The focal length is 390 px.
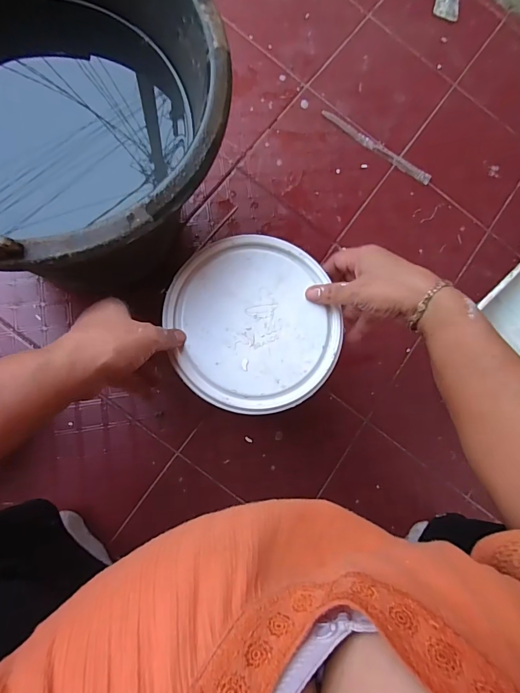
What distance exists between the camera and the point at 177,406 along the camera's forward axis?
54.0 centimetres

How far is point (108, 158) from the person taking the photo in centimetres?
52.8

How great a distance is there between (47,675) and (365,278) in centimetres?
33.0

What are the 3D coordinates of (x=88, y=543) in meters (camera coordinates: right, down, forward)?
(-0.211, 0.243, 0.477)

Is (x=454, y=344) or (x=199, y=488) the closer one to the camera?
(x=454, y=344)

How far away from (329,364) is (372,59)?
58.8 centimetres

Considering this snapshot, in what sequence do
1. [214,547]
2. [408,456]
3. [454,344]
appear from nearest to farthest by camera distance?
[214,547] → [454,344] → [408,456]

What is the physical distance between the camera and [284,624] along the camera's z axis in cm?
18.8

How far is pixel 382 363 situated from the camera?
1.950 feet

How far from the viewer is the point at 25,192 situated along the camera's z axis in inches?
19.20

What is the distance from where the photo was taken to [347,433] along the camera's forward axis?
57.0 cm

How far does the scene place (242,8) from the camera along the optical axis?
63.2cm

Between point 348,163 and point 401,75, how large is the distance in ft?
0.646

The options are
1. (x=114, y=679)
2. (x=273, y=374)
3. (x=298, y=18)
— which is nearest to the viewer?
(x=114, y=679)

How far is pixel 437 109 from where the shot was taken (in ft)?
2.179

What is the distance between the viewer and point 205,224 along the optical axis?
1.910 ft

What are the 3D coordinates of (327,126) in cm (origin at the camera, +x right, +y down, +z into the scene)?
(11.1, -36.0, 63.4)

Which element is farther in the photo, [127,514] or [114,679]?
[127,514]

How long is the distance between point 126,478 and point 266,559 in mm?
344

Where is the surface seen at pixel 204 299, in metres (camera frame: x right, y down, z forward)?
(-0.054, -0.046, 0.378)

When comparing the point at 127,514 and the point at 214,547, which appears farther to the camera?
the point at 127,514

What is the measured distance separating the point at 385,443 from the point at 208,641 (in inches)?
18.05

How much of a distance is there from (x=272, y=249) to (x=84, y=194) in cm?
30.5
